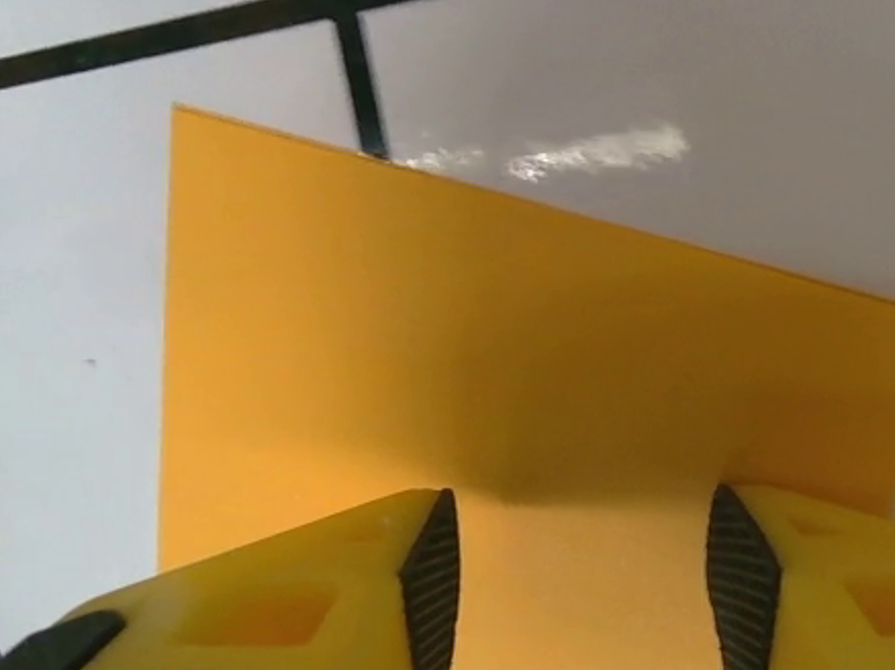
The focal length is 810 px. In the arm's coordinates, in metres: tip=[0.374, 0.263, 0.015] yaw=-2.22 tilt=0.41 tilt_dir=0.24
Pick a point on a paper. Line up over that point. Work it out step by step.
Paper: pixel (532, 346)
Where the gripper would land: (597, 509)
Gap right in the image ≈ -0.007 m
Gap up in the image ≈ 0.021 m
Image right, in the arm's axes = (cos(yaw), sin(yaw)) = (cos(-2.22), sin(-2.22)) = (-0.605, -0.797)
Image up, in the arm's axes = (-sin(yaw), cos(yaw)) = (0.797, -0.605)
Move = gap right × image right + gap up × image up = -0.007 × (-0.605, -0.797) + 0.021 × (0.797, -0.605) = (0.021, -0.007) m
Target = tip + move = (0.374, 0.263) + (0.021, -0.007) = (0.395, 0.256) m
Distance to move = √(0.021² + (-0.007)²) = 0.022 m
Lined up before moving (within 0.02 m)? 0.022 ≥ 0.02, so no
